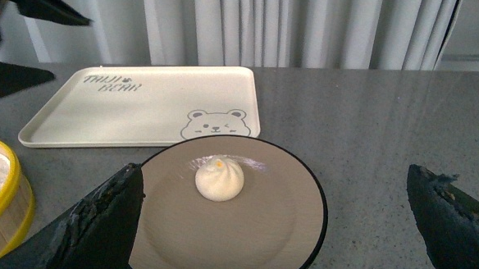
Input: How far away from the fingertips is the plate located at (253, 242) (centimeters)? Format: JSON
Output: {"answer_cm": 26.8}
